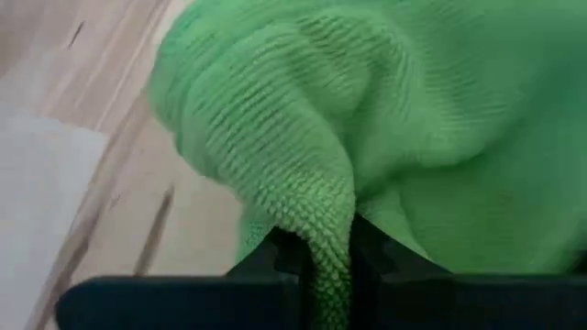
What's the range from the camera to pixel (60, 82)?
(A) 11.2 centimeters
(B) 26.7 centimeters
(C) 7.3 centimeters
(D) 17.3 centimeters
(D)
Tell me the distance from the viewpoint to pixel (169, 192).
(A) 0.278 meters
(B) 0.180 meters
(B)
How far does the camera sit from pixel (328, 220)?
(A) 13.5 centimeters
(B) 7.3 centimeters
(B)
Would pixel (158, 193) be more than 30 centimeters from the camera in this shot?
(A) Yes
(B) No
(B)
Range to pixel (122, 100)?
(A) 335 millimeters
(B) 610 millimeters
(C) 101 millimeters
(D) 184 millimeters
(D)
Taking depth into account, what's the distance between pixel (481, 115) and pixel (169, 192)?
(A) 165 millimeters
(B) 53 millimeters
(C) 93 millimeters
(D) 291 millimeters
(A)
